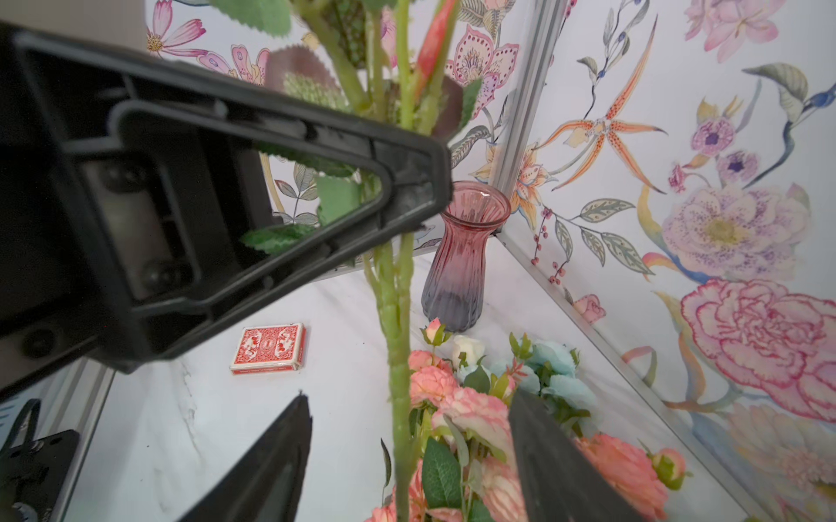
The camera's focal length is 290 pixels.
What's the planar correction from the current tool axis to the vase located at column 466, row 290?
8.1 centimetres to the right, 15.1 centimetres down
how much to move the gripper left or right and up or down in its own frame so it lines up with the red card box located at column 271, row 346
20.8 centimetres to the left, 22.9 centimetres down
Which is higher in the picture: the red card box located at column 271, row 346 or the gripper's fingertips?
the red card box located at column 271, row 346
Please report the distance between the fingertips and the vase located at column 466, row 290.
34.0 centimetres
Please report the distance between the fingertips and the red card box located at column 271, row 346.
40.9 centimetres
